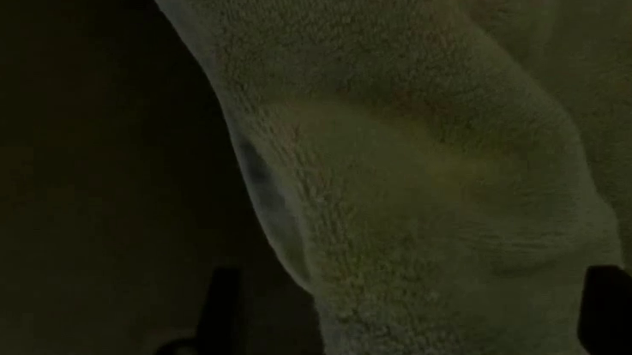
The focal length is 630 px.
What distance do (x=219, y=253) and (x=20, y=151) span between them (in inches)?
4.01

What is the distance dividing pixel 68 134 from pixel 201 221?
0.237 feet

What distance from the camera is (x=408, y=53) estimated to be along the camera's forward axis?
0.633 feet

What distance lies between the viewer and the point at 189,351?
0.11 m

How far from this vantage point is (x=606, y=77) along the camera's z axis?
29.6 centimetres

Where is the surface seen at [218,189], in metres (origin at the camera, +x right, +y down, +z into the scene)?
(-0.047, 0.006, 0.300)

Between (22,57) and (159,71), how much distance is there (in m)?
0.06

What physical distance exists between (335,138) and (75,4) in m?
0.15

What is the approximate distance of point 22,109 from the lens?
27.4 centimetres

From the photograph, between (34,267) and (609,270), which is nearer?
(609,270)

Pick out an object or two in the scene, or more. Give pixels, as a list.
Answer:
- fleecy grey blanket [431,114]

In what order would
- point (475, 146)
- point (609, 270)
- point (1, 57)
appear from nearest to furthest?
point (609, 270), point (475, 146), point (1, 57)

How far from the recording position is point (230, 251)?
1.014 feet

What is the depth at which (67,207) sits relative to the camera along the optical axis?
28.7cm

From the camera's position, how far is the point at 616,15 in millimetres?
285

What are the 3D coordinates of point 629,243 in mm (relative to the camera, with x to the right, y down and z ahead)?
(146, 31, 297)

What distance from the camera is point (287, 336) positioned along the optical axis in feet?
1.07

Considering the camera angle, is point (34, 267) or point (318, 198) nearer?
point (318, 198)
